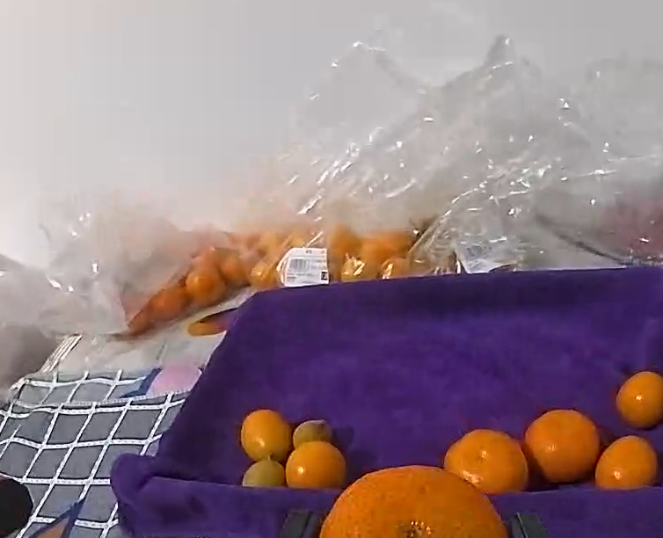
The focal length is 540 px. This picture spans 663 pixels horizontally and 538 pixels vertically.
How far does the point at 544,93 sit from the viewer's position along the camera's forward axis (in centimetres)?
38.2

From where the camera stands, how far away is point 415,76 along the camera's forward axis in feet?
1.618

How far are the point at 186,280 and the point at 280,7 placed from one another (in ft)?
0.940

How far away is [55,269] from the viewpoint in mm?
434

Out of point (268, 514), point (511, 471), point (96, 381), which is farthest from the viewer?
point (96, 381)

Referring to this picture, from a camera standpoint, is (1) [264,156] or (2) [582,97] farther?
(1) [264,156]

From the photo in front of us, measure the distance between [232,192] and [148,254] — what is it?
0.477ft

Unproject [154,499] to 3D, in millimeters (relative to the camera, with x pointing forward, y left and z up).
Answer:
(280, 106, -126)

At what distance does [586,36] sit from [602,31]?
0.016 meters

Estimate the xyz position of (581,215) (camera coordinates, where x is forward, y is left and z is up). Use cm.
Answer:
(37.2, -18.2, 4.6)

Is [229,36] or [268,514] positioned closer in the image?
[268,514]

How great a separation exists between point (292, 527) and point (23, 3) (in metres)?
0.683

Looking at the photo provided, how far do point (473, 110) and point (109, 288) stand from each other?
1.139 ft

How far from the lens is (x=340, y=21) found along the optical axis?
19.02 inches

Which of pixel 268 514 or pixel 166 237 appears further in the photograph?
pixel 166 237

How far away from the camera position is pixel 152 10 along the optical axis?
0.510 meters

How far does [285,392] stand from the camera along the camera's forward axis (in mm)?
378

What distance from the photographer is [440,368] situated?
1.176 feet

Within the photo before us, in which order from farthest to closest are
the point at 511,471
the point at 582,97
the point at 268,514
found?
the point at 582,97, the point at 268,514, the point at 511,471

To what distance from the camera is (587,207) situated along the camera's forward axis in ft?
1.200

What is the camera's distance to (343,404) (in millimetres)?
352

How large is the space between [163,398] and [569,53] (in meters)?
0.468

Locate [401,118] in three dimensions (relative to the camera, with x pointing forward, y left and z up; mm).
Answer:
(464, -57, 134)
